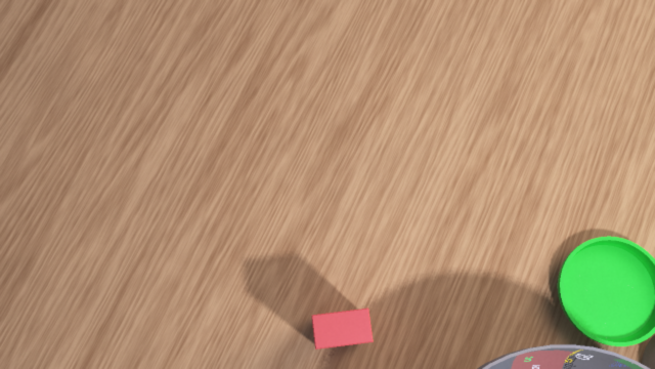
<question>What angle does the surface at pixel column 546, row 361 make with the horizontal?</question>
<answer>68°</answer>
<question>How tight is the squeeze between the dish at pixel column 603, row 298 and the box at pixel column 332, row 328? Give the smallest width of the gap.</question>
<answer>18.1 centimeters</answer>
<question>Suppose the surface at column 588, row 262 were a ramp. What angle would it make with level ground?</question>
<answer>0°</answer>
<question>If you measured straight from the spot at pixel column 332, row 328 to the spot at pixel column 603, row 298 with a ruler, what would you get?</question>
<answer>27.1 centimeters</answer>
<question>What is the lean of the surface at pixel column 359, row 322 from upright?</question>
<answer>90°</answer>
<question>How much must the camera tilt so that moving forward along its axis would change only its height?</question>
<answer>14°</answer>
